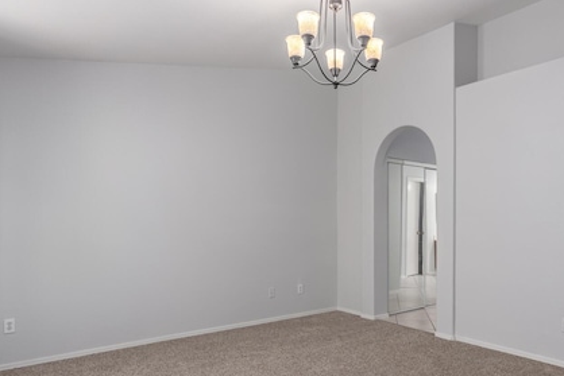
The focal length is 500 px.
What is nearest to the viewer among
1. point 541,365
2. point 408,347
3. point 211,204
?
point 541,365

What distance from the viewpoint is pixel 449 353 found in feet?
13.8

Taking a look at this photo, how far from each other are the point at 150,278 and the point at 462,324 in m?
3.08

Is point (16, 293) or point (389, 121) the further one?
point (389, 121)

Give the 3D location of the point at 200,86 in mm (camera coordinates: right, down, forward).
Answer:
(-830, -1040, 5378)

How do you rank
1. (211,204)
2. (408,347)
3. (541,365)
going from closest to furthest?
(541,365)
(408,347)
(211,204)

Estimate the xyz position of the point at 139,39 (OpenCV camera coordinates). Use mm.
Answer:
(-1175, -1232, 4418)

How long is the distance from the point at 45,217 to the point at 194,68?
2044 millimetres

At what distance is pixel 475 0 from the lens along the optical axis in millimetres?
4063

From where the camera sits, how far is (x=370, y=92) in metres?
5.77

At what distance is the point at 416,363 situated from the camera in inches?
157

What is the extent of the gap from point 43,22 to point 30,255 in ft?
6.45

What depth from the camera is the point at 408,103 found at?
5.24 metres

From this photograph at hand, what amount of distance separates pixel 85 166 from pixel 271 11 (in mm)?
2238

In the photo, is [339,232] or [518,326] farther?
[339,232]

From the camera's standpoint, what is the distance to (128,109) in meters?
5.02

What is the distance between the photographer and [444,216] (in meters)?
4.77

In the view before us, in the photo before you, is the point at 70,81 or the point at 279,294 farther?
the point at 279,294

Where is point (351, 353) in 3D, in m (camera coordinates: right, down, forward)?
(0.62, 1.48, 4.33)

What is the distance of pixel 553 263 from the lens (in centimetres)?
384

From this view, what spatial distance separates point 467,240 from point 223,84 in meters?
3.01

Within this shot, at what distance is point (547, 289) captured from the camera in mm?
3883

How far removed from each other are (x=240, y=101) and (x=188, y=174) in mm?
1009
